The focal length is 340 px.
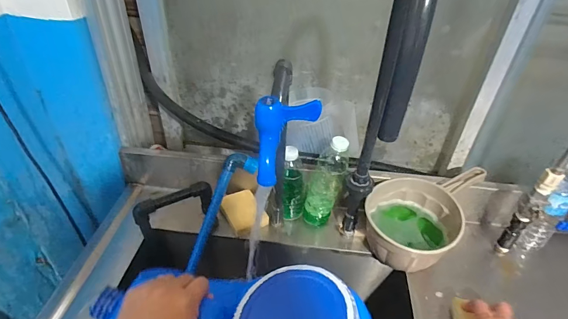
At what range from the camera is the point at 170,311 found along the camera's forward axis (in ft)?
1.079

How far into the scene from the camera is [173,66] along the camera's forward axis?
2.570 feet

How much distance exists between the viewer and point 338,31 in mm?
706

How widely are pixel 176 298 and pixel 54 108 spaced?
2.116ft

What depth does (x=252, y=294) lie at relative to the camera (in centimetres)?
35.1

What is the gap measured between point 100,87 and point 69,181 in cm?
27.0

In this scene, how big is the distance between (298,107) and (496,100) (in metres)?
0.547

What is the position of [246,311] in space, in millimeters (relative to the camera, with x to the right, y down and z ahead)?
(-37, 150, 337)

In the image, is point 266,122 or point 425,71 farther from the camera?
point 425,71

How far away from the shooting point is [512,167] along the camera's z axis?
76.9 centimetres

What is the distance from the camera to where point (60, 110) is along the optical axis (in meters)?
0.768

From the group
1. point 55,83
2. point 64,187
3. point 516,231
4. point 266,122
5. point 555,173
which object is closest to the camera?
point 266,122

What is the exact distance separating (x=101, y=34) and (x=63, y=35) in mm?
69

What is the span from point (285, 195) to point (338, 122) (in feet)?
0.605

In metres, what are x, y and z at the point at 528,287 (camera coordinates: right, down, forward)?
(0.456, 0.238, 0.639)

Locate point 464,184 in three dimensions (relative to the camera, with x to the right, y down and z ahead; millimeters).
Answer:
(361, 50, 687)

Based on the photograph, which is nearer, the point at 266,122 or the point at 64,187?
the point at 266,122

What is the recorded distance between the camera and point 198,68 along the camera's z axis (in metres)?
0.790

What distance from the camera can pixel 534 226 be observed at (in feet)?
2.232

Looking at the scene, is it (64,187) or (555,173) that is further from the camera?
(64,187)

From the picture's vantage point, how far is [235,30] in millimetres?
738

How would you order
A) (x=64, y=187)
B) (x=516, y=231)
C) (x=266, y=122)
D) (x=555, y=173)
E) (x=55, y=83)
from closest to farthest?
(x=266, y=122) < (x=555, y=173) < (x=516, y=231) < (x=55, y=83) < (x=64, y=187)

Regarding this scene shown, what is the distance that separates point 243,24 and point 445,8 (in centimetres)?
39.3
